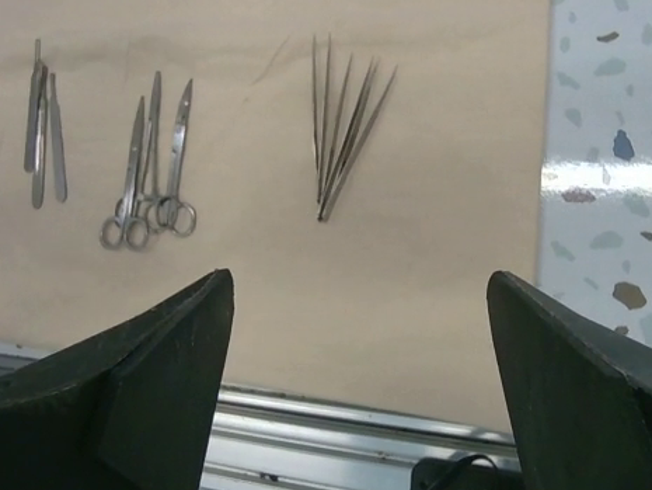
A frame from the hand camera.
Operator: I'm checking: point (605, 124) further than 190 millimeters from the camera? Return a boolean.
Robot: true
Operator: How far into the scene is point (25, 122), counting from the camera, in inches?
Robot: 21.3 inches
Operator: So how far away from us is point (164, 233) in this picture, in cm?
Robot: 47.6 centimeters
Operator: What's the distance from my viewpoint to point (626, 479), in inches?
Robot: 2.8 inches
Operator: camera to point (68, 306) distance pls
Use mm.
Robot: 508 millimeters
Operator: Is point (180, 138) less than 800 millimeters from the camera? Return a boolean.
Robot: true
